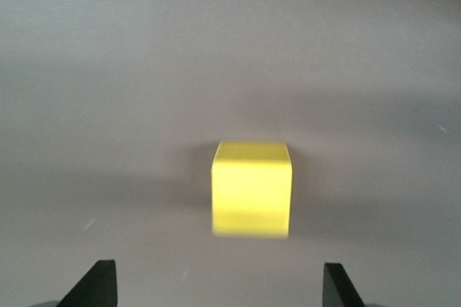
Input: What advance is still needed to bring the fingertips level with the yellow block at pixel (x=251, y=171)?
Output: ~6.1 centimetres.
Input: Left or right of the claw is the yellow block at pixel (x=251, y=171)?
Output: Right.
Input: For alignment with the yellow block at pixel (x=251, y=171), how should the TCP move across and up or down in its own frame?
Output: 1.4 centimetres to the right; 3.5 centimetres up.
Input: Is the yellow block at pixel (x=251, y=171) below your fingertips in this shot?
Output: No.
